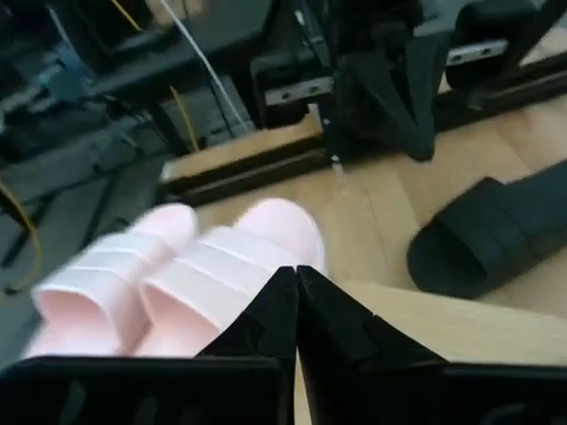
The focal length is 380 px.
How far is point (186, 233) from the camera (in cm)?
32.9
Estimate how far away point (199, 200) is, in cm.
65.6
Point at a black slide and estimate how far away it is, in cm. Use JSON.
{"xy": [508, 223], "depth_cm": 35.0}
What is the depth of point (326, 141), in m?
0.608
